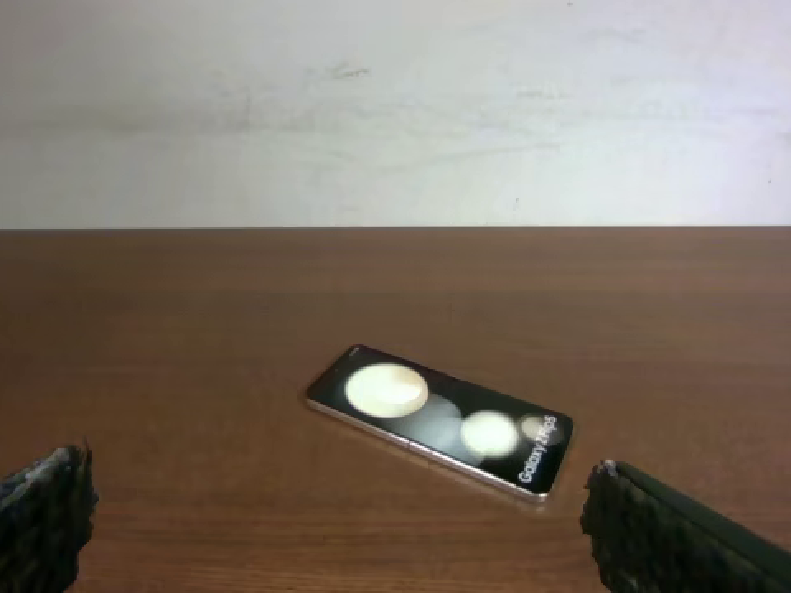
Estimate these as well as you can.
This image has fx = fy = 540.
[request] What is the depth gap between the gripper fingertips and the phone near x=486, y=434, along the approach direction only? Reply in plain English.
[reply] Still 7.7 inches.
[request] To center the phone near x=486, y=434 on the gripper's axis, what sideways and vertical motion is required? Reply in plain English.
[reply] Shift 3.4 inches right and 6.1 inches down.
